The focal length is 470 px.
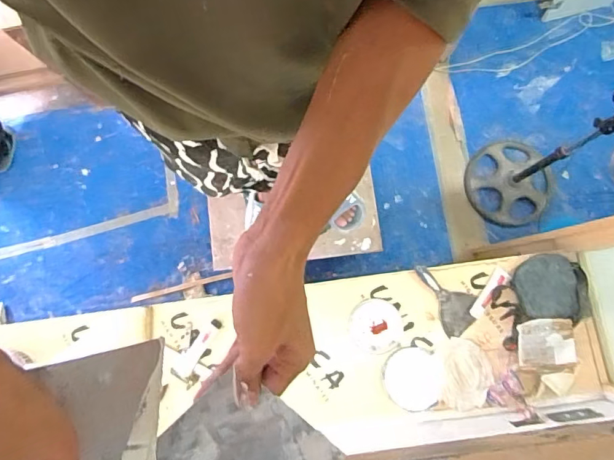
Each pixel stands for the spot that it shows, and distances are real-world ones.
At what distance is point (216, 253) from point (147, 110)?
1.329 metres

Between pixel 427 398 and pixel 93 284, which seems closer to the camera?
pixel 427 398

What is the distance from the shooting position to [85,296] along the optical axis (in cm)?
222.8

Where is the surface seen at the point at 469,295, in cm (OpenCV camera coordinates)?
(48.5, 18.9, 141.5)

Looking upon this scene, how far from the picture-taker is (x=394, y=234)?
236.9 centimetres

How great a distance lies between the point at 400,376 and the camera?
1.380 meters

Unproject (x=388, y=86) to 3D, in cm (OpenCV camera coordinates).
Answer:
(5.6, -9.9, 31.4)

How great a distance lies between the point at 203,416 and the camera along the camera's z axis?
0.348 metres

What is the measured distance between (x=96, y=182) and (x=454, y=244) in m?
1.834

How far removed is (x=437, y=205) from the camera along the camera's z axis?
7.618 feet

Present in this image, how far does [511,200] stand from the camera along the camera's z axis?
90.59 inches

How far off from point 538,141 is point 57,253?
2466 millimetres

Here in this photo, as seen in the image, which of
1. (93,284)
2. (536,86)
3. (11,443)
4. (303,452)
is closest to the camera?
(11,443)

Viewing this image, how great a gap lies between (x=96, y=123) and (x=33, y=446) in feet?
8.205

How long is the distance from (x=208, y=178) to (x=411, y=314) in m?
0.867

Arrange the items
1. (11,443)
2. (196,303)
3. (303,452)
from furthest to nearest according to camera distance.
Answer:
(196,303) > (303,452) > (11,443)

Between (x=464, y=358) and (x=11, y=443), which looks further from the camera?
(x=464, y=358)

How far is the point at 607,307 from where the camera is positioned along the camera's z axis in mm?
1441

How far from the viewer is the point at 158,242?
235.0 cm

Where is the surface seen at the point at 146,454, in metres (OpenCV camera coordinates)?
(-0.112, 0.156, 0.343)

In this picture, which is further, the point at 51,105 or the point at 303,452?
the point at 51,105

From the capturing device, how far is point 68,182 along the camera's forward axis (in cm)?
238.6

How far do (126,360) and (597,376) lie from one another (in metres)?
1.467
